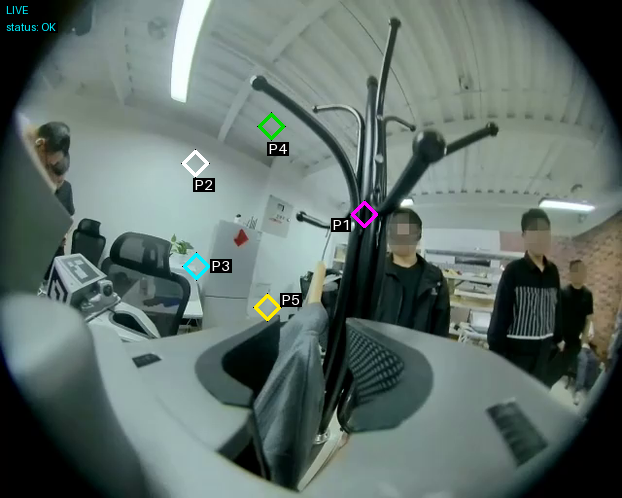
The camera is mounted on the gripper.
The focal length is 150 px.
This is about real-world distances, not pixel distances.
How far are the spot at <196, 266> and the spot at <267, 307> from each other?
roughly 4.0 feet
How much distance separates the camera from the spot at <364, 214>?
roughly 0.6 feet
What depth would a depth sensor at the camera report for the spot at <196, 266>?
roughly 5.2 feet
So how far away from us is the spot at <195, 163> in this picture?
roughly 4.7 feet
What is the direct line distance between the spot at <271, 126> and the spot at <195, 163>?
roughly 3.6 feet
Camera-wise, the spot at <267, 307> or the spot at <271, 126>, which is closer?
the spot at <271, 126>
